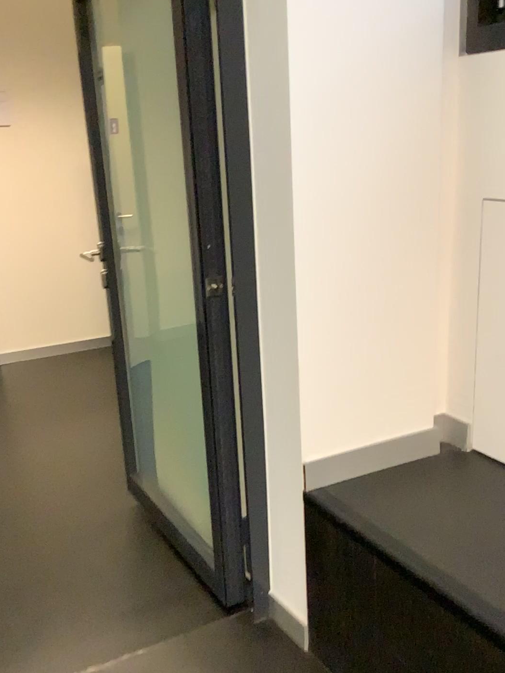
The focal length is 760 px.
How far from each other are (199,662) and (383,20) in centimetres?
171

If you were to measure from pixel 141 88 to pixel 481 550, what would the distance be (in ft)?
5.77

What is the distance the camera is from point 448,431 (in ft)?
7.04

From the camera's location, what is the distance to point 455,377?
84.0 inches

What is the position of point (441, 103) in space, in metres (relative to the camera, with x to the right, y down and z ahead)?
(0.48, -0.59, 1.96)

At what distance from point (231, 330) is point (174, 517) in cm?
95

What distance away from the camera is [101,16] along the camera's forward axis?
8.64ft

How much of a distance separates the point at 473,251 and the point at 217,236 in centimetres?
68

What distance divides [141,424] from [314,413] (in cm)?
127

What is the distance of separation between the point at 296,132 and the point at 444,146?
455 mm

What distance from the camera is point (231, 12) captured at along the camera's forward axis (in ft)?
6.05

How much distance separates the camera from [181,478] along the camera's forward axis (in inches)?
105

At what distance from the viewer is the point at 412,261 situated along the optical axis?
1997mm

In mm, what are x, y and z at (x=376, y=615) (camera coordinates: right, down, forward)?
(288, 650, 1754)

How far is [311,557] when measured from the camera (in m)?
2.01

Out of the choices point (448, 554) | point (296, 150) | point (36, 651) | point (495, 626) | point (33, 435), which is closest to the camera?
point (495, 626)

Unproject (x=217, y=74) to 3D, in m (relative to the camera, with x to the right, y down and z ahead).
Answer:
(-0.09, -0.66, 1.94)

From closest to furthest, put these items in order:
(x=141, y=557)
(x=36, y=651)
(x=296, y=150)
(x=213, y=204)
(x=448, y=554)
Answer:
(x=448, y=554), (x=296, y=150), (x=213, y=204), (x=36, y=651), (x=141, y=557)

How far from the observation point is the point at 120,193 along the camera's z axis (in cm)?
275

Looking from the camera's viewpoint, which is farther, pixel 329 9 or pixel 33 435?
pixel 33 435

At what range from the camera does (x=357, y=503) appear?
190 cm

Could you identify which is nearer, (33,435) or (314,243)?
(314,243)
